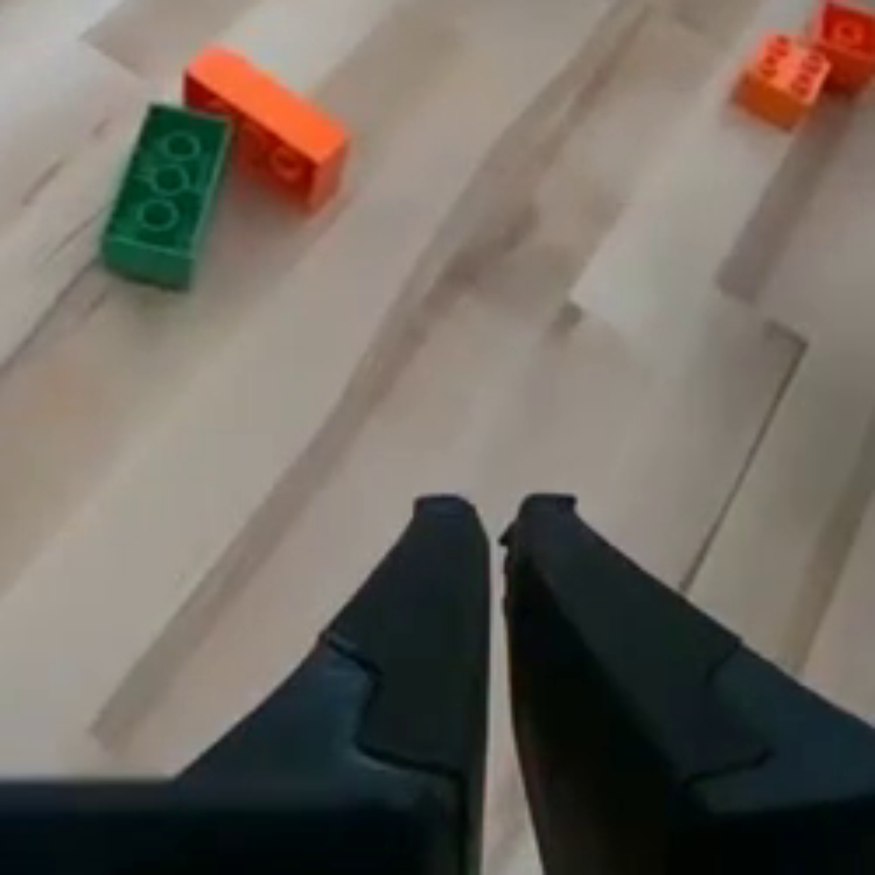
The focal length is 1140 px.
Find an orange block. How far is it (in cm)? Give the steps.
Position in the image: (288, 148)
Edge pixels: (186, 75), (337, 177)
Apparent span = √((337 − 186)² + (177 − 75)²) = 182 px
Actual span ≈ 6.6 cm
Depth = focal length × actual span / apparent span = 1140 × 6.6 / 182 = 41.3 cm
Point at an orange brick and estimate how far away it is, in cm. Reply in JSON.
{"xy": [848, 26], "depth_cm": 50.9}
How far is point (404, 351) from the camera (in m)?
0.403
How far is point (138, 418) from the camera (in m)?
0.372
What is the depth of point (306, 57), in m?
0.469
